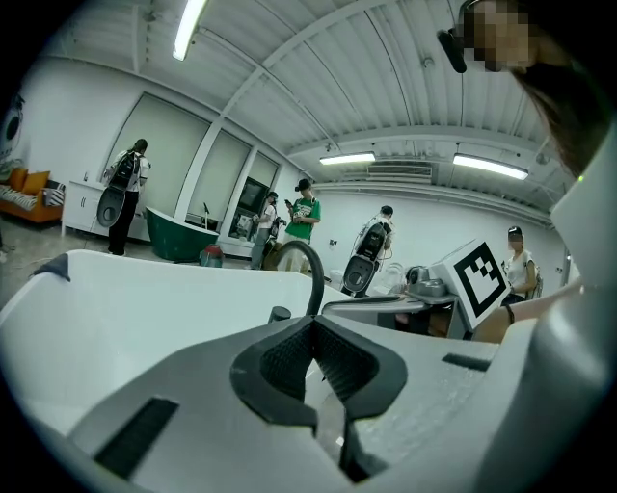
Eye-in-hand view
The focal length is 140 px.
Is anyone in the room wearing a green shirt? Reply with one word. Yes
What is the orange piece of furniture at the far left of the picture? It is an orange sofa with cushions on it.
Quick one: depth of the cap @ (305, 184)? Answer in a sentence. I'd say 6.6 feet.
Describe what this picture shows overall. A fisheye view past a gripper's dark jaws shows a white basin up close and several people, some wearing backpack-like gear, standing in a bright room with white walls.
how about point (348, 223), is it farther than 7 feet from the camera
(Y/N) Y
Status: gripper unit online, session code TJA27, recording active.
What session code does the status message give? The session code is TJA27.
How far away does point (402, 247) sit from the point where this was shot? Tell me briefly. Around 9.3 feet.
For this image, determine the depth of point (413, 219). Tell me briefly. Approximately 9.1 feet.
